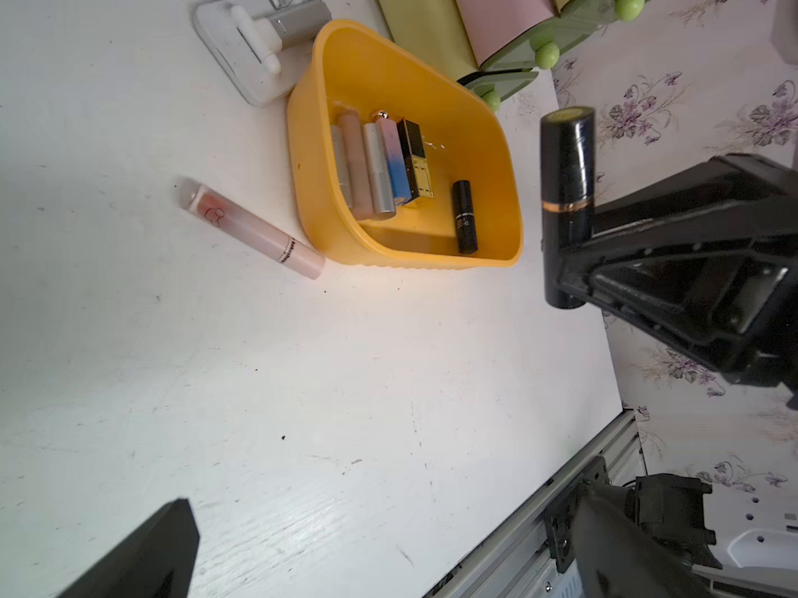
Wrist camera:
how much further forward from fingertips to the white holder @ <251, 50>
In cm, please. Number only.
24.6
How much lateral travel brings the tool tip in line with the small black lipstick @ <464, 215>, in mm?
right 73
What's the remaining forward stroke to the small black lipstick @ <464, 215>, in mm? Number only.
342
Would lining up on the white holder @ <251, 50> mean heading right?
No.
